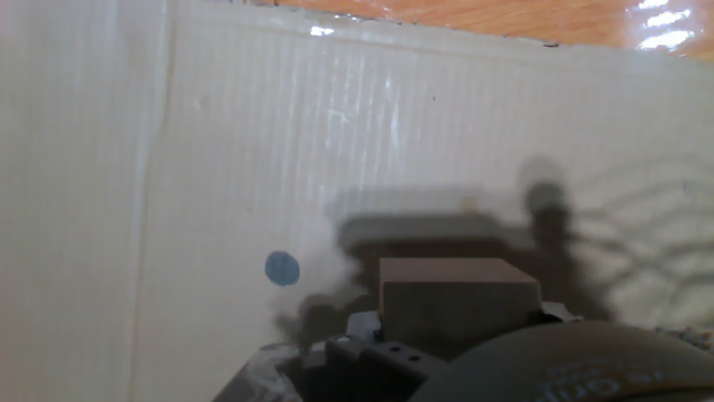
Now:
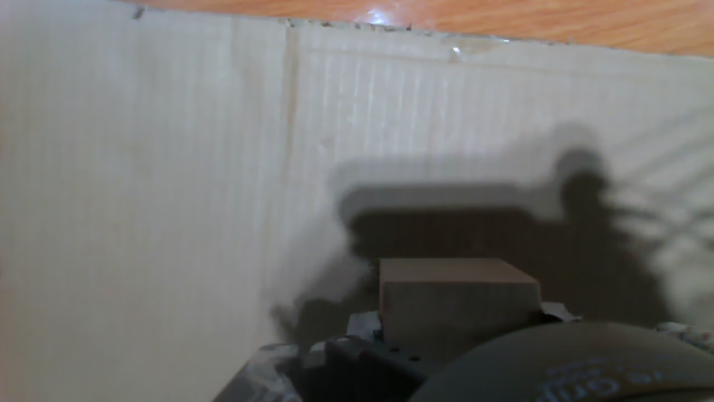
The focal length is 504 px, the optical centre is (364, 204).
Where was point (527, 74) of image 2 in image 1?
[380, 49]
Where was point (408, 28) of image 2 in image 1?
[276, 4]
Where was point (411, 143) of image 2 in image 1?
[278, 106]
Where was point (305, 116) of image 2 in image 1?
[183, 78]
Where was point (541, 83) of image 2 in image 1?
[392, 57]
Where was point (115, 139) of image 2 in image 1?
[13, 92]
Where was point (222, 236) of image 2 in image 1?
[107, 182]
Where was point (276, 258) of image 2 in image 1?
[155, 204]
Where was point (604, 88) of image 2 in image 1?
[446, 64]
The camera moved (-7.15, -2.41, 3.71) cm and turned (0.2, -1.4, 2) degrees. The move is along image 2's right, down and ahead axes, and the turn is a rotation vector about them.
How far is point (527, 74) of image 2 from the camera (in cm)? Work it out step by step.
Match in image 1: (380, 49)
Lens distortion: small
With the camera's turn undone = (380, 49) rotated by (-0.2, 1.4, -2) degrees = (387, 50)
Disparity in x = 387 − 527 = -140 px
Pixels from centre = 387 − 364 = 23 px
Depth = (focal length × move right − pixels from centre × move ahead) ÷ disparity = (504 × (-7.15) − 23 × 3.71) ÷ (-140) = (-3603.6 − 85.33) ÷ (-140) = -3688.93 ÷ (-140) = 26.3 cm
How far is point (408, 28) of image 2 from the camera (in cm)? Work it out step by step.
Match in image 1: (276, 4)
Lens distortion: small
With the camera's turn undone = (276, 4) rotated by (-0.2, 1.4, -2) degrees = (282, 10)
Disparity in x = 282 − 408 = -126 px
Pixels from centre = 282 − 364 = -82 px
Depth = (focal length × move right − pixels from centre × move ahead) ÷ disparity = (504 × (-7.15) − (-82) × 3.71) ÷ (-126) = (-3603.6 − (-304.22)) ÷ (-126) = -3299.38 ÷ (-126) = 26.2 cm
